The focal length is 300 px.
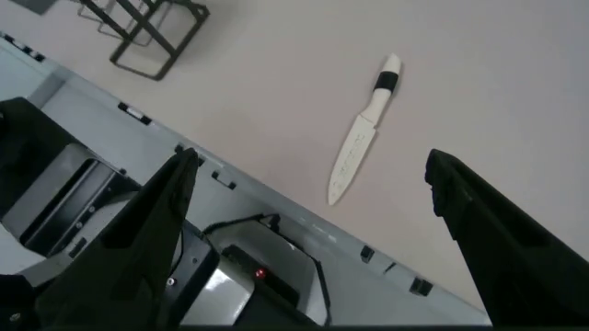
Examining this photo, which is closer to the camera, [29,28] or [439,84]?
[439,84]

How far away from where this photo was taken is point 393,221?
11.45 inches

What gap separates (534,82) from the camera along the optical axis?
11.62 inches

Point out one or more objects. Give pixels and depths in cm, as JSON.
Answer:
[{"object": "knife", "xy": [362, 138], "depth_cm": 32.4}]

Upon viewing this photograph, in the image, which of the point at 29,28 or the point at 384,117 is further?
the point at 29,28

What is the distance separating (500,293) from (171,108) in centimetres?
41.5

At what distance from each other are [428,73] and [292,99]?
15.5 cm

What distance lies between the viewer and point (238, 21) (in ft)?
1.41

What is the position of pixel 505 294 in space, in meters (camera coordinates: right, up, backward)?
(0.054, -0.033, -0.076)

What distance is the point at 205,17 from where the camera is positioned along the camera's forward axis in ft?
1.48

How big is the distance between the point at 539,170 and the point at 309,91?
242 mm

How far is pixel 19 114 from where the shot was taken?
1.327 feet

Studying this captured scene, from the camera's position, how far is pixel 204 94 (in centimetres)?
40.4

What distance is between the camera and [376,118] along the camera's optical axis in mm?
326

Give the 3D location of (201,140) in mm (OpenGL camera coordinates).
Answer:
(-115, 30, -381)

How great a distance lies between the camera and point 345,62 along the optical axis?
361 millimetres

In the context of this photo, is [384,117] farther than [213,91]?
No

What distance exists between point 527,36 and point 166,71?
0.45m
